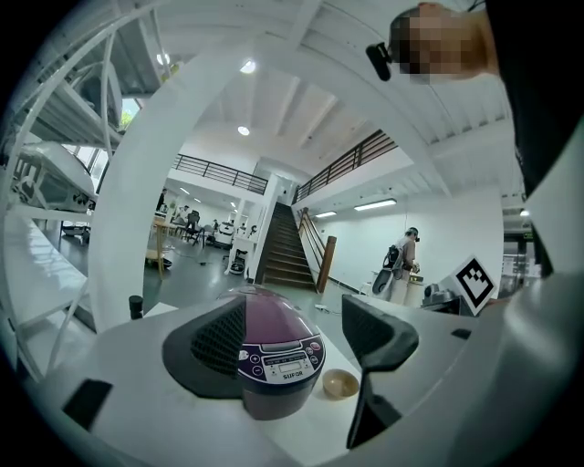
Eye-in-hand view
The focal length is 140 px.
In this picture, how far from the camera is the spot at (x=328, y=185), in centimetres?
approx. 366.5 centimetres
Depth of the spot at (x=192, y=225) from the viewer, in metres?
approx. 4.224 metres
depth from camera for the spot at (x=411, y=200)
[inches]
approx. 99.8 inches
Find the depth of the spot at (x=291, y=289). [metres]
approx. 2.611 metres
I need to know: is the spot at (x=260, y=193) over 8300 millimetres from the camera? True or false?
false
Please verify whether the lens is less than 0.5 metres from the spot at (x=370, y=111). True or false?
false
